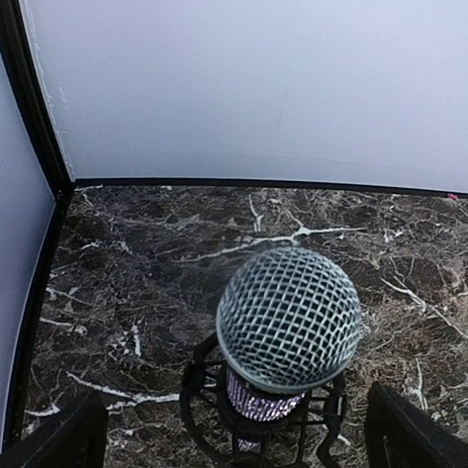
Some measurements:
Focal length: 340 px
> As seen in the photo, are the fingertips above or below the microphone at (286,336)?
Below
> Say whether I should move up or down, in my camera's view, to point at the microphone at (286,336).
Up
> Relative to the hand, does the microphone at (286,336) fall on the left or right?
Right
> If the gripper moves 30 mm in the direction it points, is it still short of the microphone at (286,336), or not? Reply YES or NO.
NO
